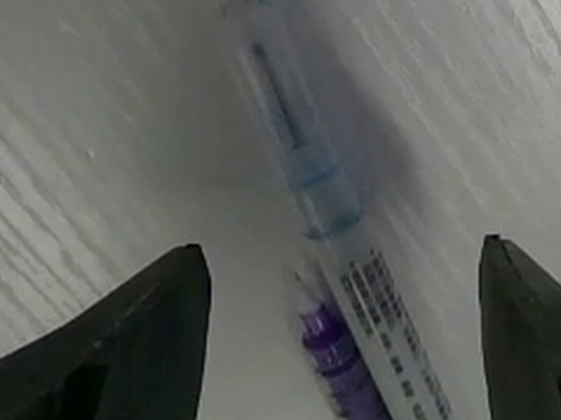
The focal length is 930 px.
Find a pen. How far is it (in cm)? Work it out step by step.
Position in the image: (362, 285)
Edges: (336, 298), (391, 273)
Size in pixels = sqrt((391 - 336)^2 + (298 - 273)^2) = 60 px
Actual size ≈ 1.1 cm
Depth = focal length * actual size / size in pixels = 930 * 1.1 / 60 = 17.1 cm
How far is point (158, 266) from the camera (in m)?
0.127
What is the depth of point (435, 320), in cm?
18.4
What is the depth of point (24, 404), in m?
0.081
